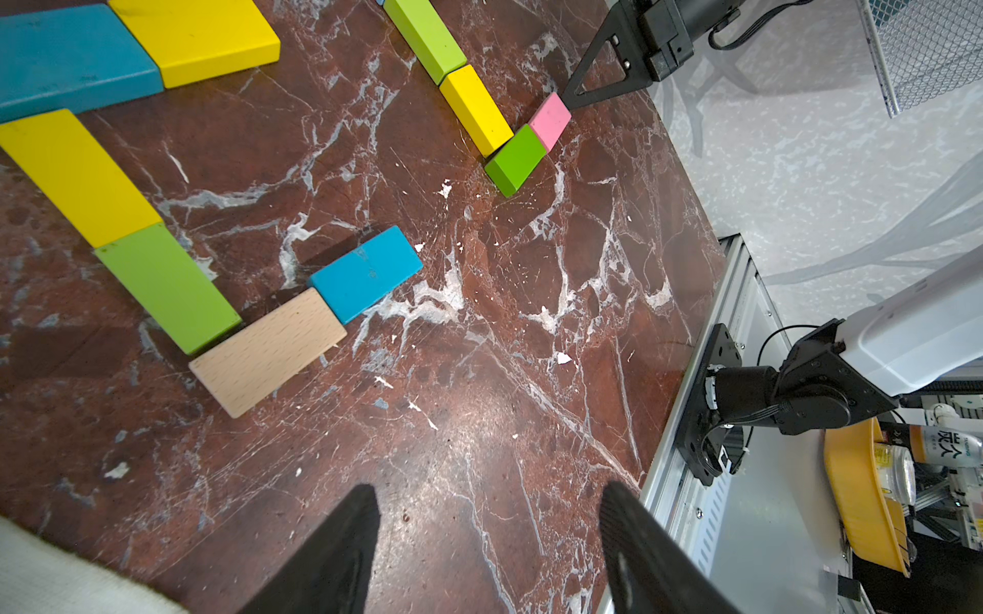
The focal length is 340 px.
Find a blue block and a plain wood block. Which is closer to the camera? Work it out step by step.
Blue block: pixel (366, 273), depth ≈ 19.5 cm
Plain wood block: pixel (264, 354), depth ≈ 16.0 cm
Compare the depths: 16.0 < 19.5
Closer: plain wood block
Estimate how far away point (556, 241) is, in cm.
31.9
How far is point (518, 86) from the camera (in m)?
0.327
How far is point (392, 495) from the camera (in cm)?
19.6
